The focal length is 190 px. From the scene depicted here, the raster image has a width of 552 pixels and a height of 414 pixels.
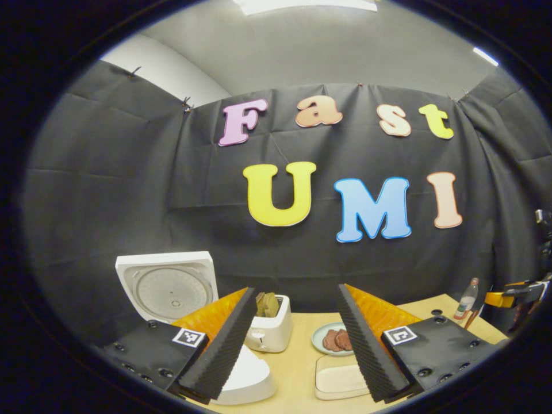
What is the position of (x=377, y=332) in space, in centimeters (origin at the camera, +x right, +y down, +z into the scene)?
(5.4, 7.9, 6.6)

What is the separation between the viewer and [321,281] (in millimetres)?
781

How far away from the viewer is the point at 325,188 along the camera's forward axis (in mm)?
819

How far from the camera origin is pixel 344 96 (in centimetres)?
82.7

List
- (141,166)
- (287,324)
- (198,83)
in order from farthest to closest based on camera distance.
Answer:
(198,83) → (141,166) → (287,324)

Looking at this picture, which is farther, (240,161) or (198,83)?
(198,83)

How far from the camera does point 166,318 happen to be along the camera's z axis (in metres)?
0.361

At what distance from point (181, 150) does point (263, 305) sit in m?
1.127

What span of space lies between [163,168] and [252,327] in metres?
1.086

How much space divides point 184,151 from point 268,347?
1264 millimetres

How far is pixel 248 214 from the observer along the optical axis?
0.903 metres

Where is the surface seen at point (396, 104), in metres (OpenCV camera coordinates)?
(0.668, -0.676, 0.725)

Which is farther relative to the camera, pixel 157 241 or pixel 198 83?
pixel 198 83

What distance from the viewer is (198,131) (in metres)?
1.068

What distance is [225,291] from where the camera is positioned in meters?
0.896

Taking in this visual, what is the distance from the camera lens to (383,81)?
1.651m

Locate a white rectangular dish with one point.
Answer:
[341,382]

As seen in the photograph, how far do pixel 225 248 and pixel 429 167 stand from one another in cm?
116.3
